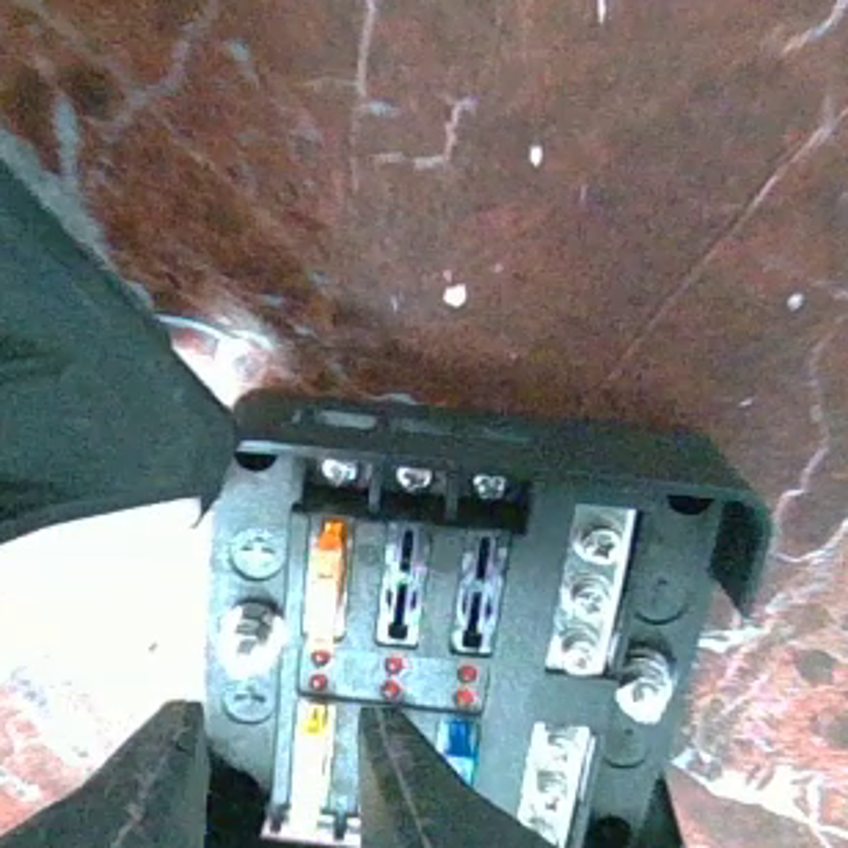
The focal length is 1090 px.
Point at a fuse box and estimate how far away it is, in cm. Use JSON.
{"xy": [496, 579], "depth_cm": 17.3}
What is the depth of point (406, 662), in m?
0.18
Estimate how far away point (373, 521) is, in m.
0.17
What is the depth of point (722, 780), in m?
0.21
